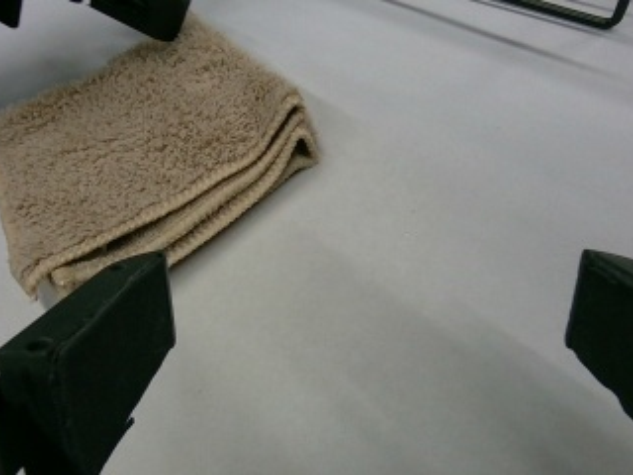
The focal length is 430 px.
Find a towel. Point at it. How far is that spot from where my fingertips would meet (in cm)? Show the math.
Where the fingertips would meet: at (363, 262), depth ≈ 11.2 cm
Towel: at (137, 149), depth ≈ 18.2 cm
Forward = object depth − fingertip depth = 18.2 − 11.2 = 7.0 cm
Right of the fingertips ≈ -9.0 cm
Down from the fingertips ≈ -4.4 cm
Straight-line distance = √(forward² + right² + down²) = √(7.0² + (-9.0)² + (-4.4)²) = 12.2 cm
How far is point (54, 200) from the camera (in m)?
0.174
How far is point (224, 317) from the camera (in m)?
0.150
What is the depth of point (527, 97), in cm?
17.6
